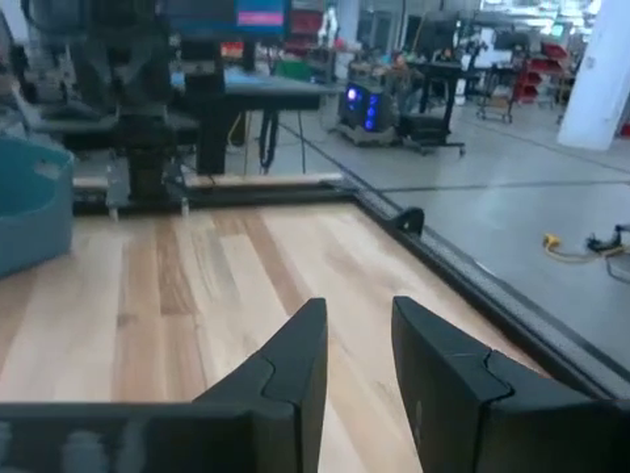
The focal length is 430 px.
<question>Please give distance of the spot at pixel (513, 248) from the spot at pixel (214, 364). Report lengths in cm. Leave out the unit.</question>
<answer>286.1</answer>
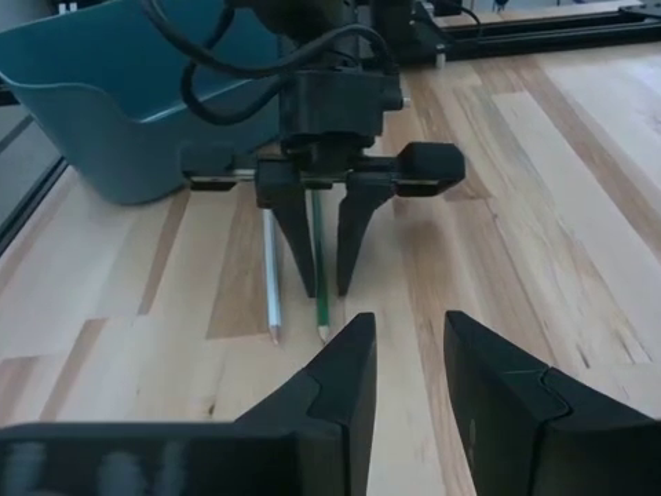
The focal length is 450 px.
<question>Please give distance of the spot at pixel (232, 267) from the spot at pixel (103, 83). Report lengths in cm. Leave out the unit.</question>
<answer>28.9</answer>
